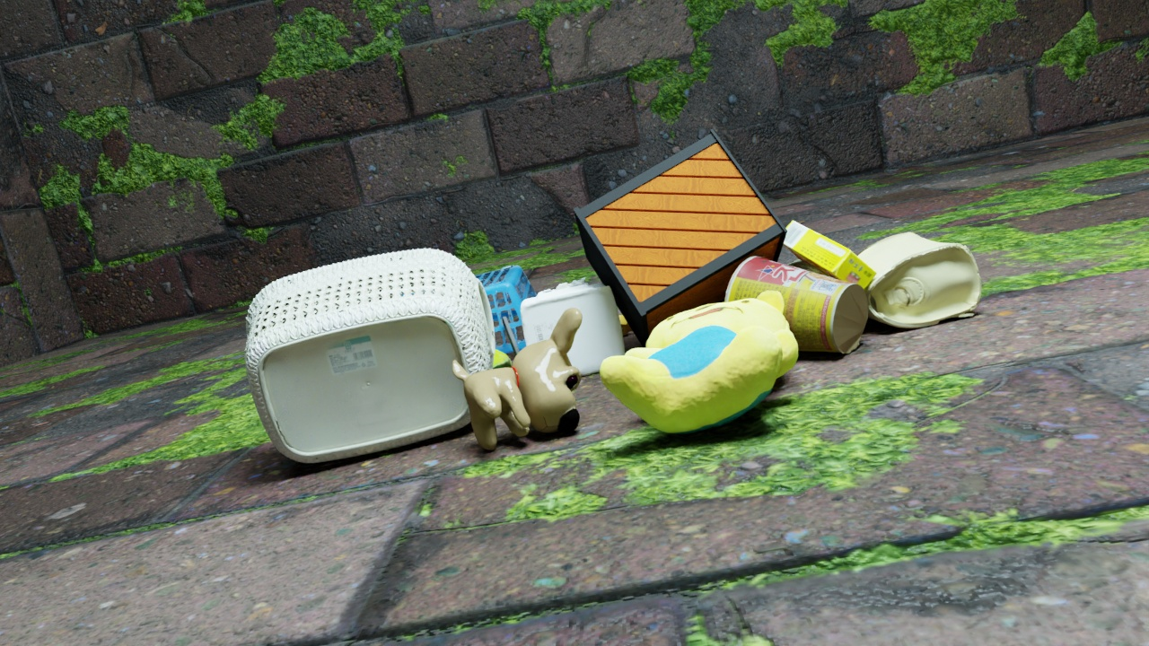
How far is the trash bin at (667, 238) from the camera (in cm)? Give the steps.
Edges: (601, 281), (757, 191)
Physical size ≈ 20.1 cm
Size in pixels = √((757 − 601)² + (281 − 191)²) = 180 px
Focal length ≈ 820 px
Distance = focal length × physical size / size in pixels = 820 × 20.1 / 180 = 91.6 cm
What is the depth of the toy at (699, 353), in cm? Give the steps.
Edges: (614, 396), (795, 337)
Physical size ≈ 16.3 cm
Size in pixels = √((795 − 614)² + (396 − 337)²) = 190 px
Distance = focal length × physical size / size in pixels = 820 × 16.3 / 190 = 70.3 cm
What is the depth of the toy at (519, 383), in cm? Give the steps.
Edges: (452, 367), (581, 323)
Physical size ≈ 12.2 cm
Size in pixels = √((581 − 452)² + (367 − 323)²) = 136 px
Distance = focal length × physical size / size in pixels = 820 × 12.2 / 136 = 73.6 cm
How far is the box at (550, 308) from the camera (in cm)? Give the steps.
Edges: (522, 327), (621, 327)
Physical size ≈ 11.2 cm
Size in pixels = 621 − 522 = 99 px
Distance = focal length × physical size / size in pixels = 820 × 11.2 / 99 = 92.8 cm
